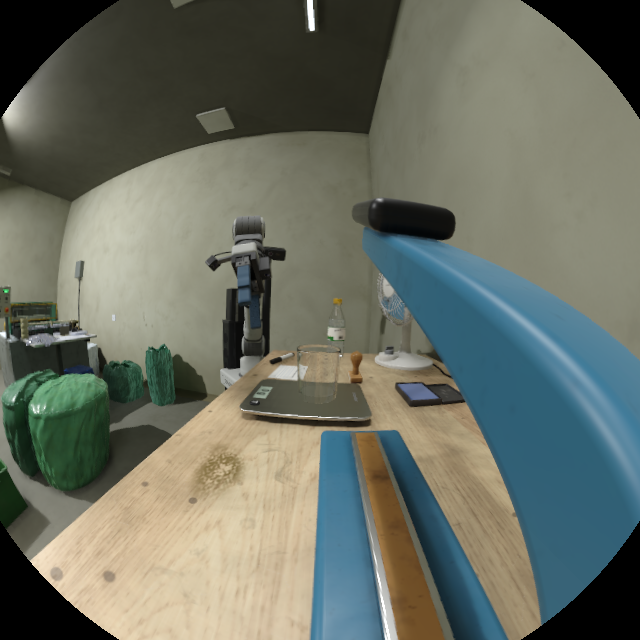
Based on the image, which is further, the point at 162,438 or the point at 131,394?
the point at 131,394

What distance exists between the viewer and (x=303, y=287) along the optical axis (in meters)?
2.172

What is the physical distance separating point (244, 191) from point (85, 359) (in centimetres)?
279.6

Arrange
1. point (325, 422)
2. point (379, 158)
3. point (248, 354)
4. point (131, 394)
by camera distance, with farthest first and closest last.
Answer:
point (131, 394)
point (379, 158)
point (248, 354)
point (325, 422)

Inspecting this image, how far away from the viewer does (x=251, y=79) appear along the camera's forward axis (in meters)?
1.177

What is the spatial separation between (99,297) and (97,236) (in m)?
1.025

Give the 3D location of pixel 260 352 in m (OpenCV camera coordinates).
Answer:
(-0.296, 0.162, 1.100)

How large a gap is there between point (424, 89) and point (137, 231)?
10.925ft

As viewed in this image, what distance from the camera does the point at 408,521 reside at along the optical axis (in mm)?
88

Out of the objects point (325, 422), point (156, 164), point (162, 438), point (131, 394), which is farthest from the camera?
point (156, 164)

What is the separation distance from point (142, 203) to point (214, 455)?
3.484 metres

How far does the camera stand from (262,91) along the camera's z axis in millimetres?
1361

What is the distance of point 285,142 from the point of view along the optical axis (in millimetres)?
2075

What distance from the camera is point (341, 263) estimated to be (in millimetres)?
2149

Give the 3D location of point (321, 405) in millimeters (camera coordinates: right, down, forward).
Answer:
(3, 146, 370)

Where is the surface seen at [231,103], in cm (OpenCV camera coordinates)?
(-91.7, -224.4, 146.4)

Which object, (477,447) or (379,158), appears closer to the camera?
(477,447)

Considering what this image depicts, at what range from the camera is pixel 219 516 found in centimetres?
13.4

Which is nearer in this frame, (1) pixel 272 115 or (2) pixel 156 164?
(1) pixel 272 115

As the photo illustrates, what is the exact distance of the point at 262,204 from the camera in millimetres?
2131

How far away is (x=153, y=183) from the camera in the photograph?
2.137 metres

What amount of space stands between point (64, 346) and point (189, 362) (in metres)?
1.649

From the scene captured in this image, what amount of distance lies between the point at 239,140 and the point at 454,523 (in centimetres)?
330.2
